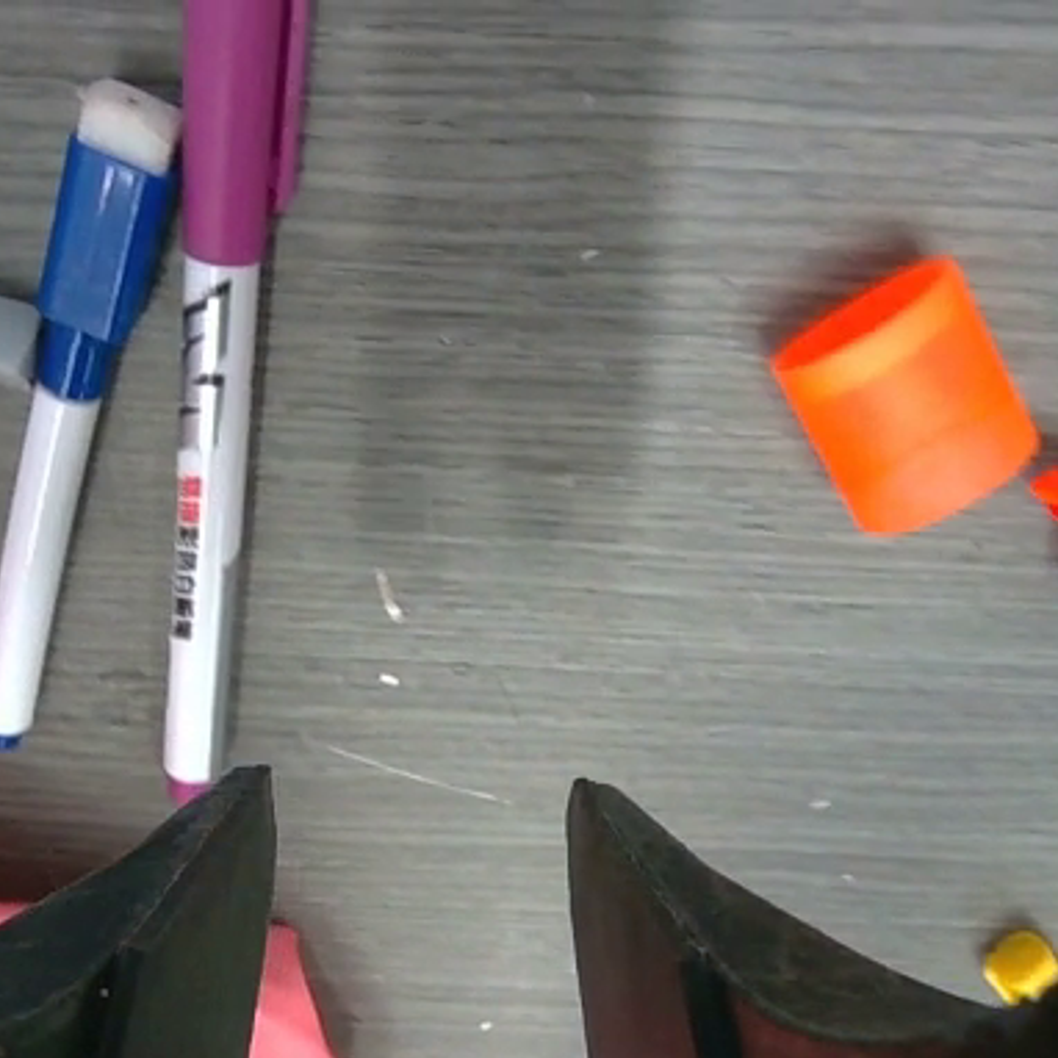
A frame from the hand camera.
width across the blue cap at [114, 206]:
1.3 cm
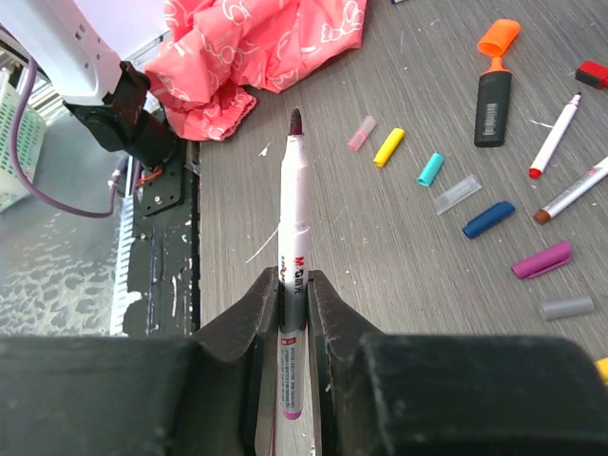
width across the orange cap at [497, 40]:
2.5 cm
